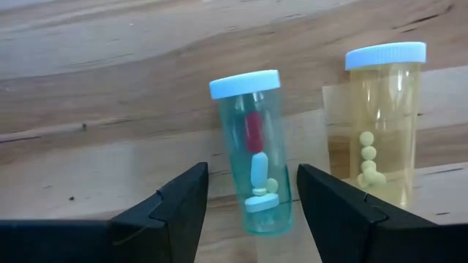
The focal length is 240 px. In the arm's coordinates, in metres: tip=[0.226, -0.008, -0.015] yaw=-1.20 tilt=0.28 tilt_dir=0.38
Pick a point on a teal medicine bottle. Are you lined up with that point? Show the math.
Teal medicine bottle: pixel (246, 94)
Spot straight below the gripper: (257, 174)
Error right in the picture ≈ -0.006 m
Error up in the picture ≈ 0.035 m
Picture right, in the arm's axes = (cos(yaw), sin(yaw)) = (cos(-1.20), sin(-1.20)) = (0.362, -0.932)
Picture up, in the arm's axes = (-sin(yaw), cos(yaw)) = (0.932, 0.362)
Move = error right × picture right + error up × picture up = -0.006 × (0.362, -0.932) + 0.035 × (0.932, 0.362) = (0.030, 0.018) m
Goal = tip + move = (0.226, -0.008) + (0.030, 0.018) = (0.256, 0.010) m
Length of the move = √(0.030² + 0.018²) = 0.035 m
Lined up (within 0.02 m)? 0.035 ≥ 0.02, so no
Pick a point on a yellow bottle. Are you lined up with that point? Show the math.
Yellow bottle: pixel (382, 65)
Spot straight below the gripper: (257, 174)
Error right in the picture ≈ 0.048 m
Error up in the picture ≈ 0.047 m
Picture right, in the arm's axes = (cos(yaw), sin(yaw)) = (cos(-1.20), sin(-1.20)) = (0.362, -0.932)
Picture up, in the arm's axes = (-sin(yaw), cos(yaw)) = (0.932, 0.362)
Move = error right × picture right + error up × picture up = 0.048 × (0.362, -0.932) + 0.047 × (0.932, 0.362) = (0.061, -0.028) m
Goal = tip + move = (0.226, -0.008) + (0.061, -0.028) = (0.287, -0.036) m
Length of the move = √(0.061² + (-0.028)²) = 0.067 m
Lined up (within 0.02 m)? 0.067 ≥ 0.02, so no
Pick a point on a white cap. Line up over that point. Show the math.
White cap: pixel (404, 52)
Spot straight below the gripper: (257, 174)
Error right in the picture ≈ 0.052 m
Error up in the picture ≈ 0.051 m
Picture right, in the arm's axes = (cos(yaw), sin(yaw)) = (cos(-1.20), sin(-1.20)) = (0.362, -0.932)
Picture up, in the arm's axes = (-sin(yaw), cos(yaw)) = (0.932, 0.362)
Move = error right × picture right + error up × picture up = 0.052 × (0.362, -0.932) + 0.051 × (0.932, 0.362) = (0.066, -0.030) m
Goal = tip + move = (0.226, -0.008) + (0.066, -0.030) = (0.292, -0.038) m
Length of the move = √(0.066² + (-0.030)²) = 0.072 m
Lined up before moving (within 0.02 m)? 0.072 ≥ 0.02, so no
